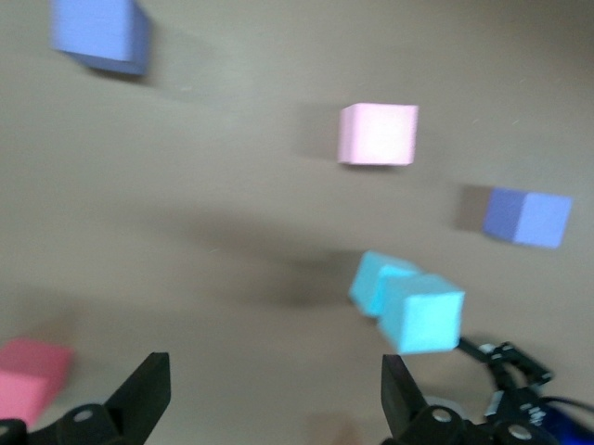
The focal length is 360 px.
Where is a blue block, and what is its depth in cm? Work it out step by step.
Position in the image: (421, 317)
Edges: (383, 310), (460, 319)
Size in the image = √((460 - 383)² + (319 - 310)²) = 78 px
Actual size ≈ 7.4 cm
Distance = focal length · actual size / size in the image = 360 · 7.4 / 78 = 34.2 cm
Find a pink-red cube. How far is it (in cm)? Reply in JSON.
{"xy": [33, 366], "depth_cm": 36.9}
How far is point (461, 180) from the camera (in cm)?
44.9
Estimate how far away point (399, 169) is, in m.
0.434
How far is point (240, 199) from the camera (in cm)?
41.3
